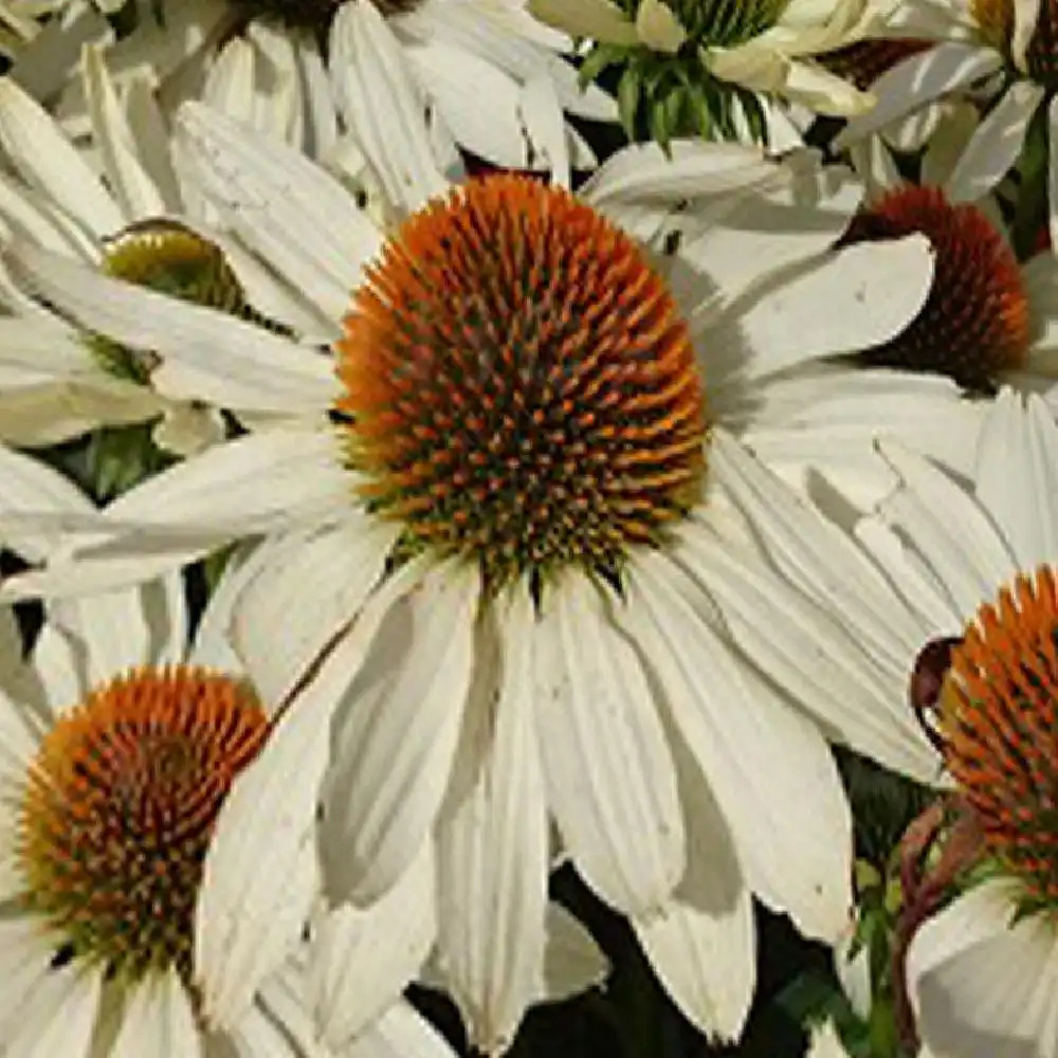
farther item, the point at column 204, row 2 vs the green leaf at pixel column 628, row 98	point at column 204, row 2
range delta the point at column 237, row 40 minus the point at column 1009, row 833 (cm)	13
the white petal at pixel column 497, row 849 distance from viewpoint (cm)	37
the spiky floret at pixel column 521, row 385 ↔ the white petal at pixel column 497, row 849 distance (cm)	5
3D distance between the green leaf at pixel column 628, row 98 and the point at column 1009, row 833 (cm)	9
